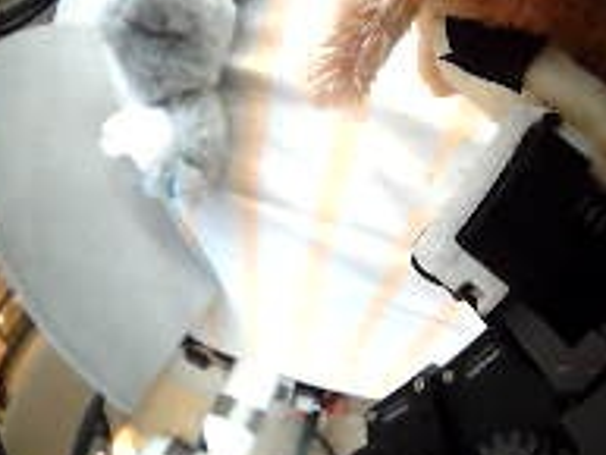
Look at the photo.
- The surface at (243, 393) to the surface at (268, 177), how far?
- The direct distance between the surface at (243, 393) and the surface at (268, 177) works out to 0.375 m.
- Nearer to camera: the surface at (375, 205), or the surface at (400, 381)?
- Between the surface at (400, 381) and the surface at (375, 205), the nearer to the camera turns out to be the surface at (375, 205).
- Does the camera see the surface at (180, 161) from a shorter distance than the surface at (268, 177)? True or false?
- true
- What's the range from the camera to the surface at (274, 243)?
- The range from the camera to the surface at (274, 243) is 0.205 m.
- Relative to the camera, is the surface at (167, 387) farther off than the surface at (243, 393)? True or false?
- true
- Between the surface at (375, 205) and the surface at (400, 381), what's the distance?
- The real-world distance between the surface at (375, 205) and the surface at (400, 381) is approximately 0.269 m.
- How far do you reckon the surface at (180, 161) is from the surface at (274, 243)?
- Measured in 3D, the distance from the surface at (180, 161) to the surface at (274, 243) is 0.106 m.
